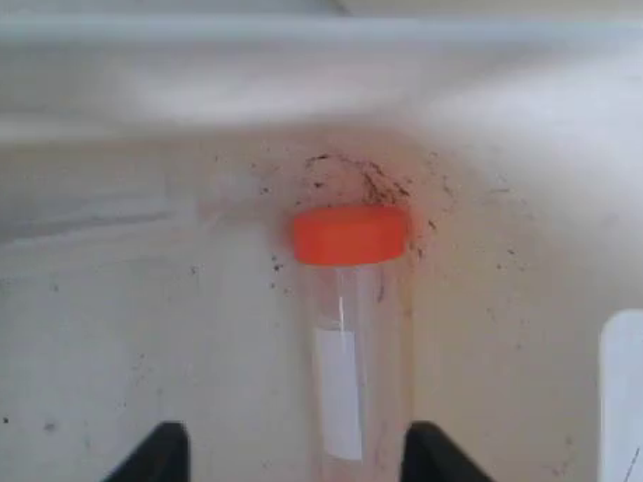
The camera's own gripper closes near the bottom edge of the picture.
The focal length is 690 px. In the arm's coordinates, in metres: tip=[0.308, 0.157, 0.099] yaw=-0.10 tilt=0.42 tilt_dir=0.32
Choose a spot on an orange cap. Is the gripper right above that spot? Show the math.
Orange cap: pixel (350, 234)
Going straight down, the gripper lands at: (171, 333)
Offset right in the picture: about 0.049 m
Offset up in the picture: about 0.032 m
Picture right, in the arm's axes = (cos(yaw), sin(yaw)) = (cos(-0.10), sin(-0.10)) = (0.995, -0.100)
Picture up, in the arm's axes = (-sin(yaw), cos(yaw)) = (0.100, 0.995)
Move = offset right * picture right + offset up * picture up = 0.049 * (0.995, -0.100) + 0.032 * (0.100, 0.995) = (0.052, 0.027) m
Target = tip + move = (0.308, 0.157) + (0.052, 0.027) = (0.360, 0.184) m
Length of the move = sqrt(0.052^2 + 0.027^2) = 0.059 m
Lined up (within 0.02 m)? 0.059 >= 0.02, so no
